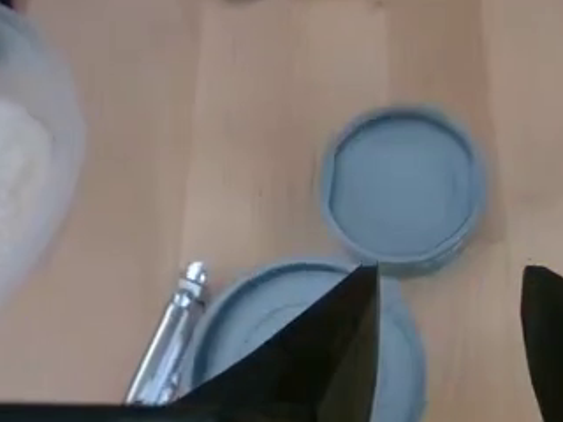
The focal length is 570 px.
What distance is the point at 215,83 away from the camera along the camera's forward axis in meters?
0.287

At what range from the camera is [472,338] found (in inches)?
8.69

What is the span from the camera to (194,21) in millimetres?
301

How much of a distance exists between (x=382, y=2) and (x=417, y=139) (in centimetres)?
9.5

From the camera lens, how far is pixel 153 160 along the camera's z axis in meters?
0.280

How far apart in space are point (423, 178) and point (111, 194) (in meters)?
0.145

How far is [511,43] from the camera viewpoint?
25.7 cm

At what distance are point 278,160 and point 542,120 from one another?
122 mm

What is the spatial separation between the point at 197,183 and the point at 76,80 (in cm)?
8.9

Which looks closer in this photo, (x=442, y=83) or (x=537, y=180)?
(x=537, y=180)

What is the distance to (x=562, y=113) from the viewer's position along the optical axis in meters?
0.240

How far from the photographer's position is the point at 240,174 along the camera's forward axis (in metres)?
0.268

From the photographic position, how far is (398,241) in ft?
0.698

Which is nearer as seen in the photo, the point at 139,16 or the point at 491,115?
the point at 491,115

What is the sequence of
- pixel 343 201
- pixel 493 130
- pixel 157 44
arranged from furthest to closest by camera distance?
pixel 157 44 → pixel 493 130 → pixel 343 201

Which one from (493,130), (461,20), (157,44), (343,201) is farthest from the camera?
(157,44)

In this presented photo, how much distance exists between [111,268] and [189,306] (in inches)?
2.01

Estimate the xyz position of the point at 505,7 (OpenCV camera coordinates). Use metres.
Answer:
(0.110, -0.101, 0.264)

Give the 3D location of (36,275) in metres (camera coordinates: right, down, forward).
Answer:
(-0.105, 0.028, 0.276)

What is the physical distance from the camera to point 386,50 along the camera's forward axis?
0.271 metres

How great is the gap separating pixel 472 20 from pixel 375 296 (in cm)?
22.0

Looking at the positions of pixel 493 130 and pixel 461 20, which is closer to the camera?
pixel 493 130

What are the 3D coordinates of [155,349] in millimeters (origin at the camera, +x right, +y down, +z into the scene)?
(-47, 54, 239)
